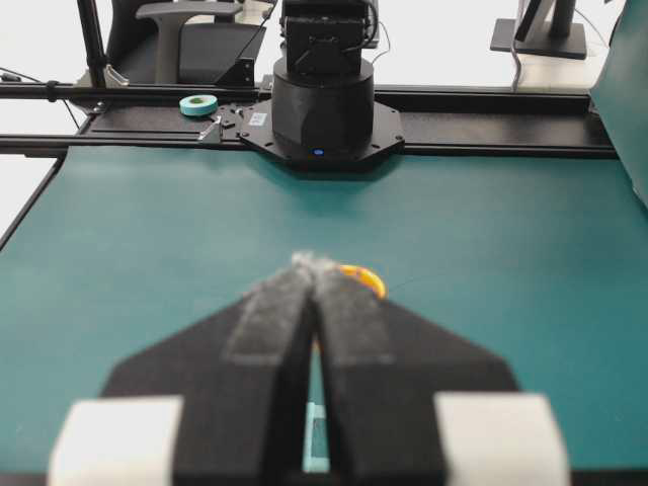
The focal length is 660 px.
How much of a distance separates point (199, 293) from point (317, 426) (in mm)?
198

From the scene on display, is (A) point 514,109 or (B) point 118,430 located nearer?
(B) point 118,430

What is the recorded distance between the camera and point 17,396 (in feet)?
1.652

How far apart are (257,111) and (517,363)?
0.545 m

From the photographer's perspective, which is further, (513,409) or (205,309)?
(205,309)

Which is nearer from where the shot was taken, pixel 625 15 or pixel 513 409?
pixel 513 409

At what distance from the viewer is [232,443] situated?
63 mm

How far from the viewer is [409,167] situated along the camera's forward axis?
2.684 feet

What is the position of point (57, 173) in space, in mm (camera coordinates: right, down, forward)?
(-323, -98, 810)

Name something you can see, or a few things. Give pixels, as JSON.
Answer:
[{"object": "cup", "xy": [365, 278]}]

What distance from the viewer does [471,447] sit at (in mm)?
62

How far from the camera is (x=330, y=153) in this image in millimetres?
804

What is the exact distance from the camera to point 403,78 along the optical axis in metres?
1.051

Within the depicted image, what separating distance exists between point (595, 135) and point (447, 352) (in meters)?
0.888

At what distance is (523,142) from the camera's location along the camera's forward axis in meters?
0.861

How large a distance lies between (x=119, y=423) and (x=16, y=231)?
702mm

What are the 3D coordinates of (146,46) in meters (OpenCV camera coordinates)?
(-0.545, -0.650, 2.066)

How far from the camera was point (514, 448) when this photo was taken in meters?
0.062
